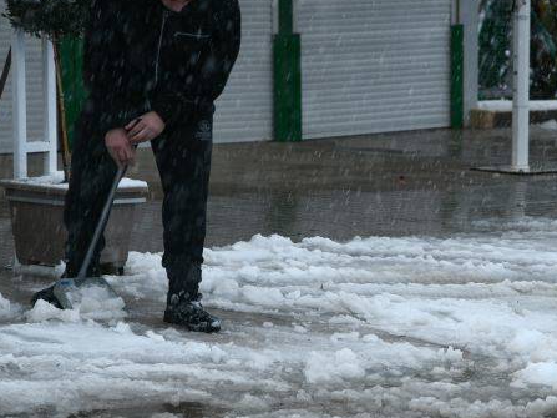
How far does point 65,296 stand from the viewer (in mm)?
7620

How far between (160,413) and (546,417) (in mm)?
1439

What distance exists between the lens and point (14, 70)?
987 cm

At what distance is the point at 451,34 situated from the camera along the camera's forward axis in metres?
20.4

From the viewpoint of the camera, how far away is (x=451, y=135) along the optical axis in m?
19.3

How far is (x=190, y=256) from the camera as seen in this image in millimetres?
7649

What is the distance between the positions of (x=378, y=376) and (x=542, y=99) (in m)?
17.1

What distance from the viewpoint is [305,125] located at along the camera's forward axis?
1883 centimetres

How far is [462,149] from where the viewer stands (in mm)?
17527

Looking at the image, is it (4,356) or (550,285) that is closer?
(4,356)

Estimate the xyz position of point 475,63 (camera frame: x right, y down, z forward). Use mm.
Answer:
(2503, -1855, 20612)

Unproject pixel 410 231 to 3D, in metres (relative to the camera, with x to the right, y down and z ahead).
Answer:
(0.92, 0.16, 11.26)

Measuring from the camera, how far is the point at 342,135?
19209 millimetres

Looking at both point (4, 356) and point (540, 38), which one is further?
point (540, 38)

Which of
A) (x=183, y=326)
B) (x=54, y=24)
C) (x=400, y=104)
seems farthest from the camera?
(x=400, y=104)

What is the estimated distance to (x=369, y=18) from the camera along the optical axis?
63.7 feet

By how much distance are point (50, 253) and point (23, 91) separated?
3.66 feet

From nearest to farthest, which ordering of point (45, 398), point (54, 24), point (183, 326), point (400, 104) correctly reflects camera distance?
point (45, 398), point (183, 326), point (54, 24), point (400, 104)

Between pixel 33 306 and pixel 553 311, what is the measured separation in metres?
2.55

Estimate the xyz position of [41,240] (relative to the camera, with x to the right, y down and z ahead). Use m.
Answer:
(-1.32, 0.17, 9.12)

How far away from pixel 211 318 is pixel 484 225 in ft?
14.8

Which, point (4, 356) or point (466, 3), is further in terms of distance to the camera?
point (466, 3)

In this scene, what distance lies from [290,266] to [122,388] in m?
3.18
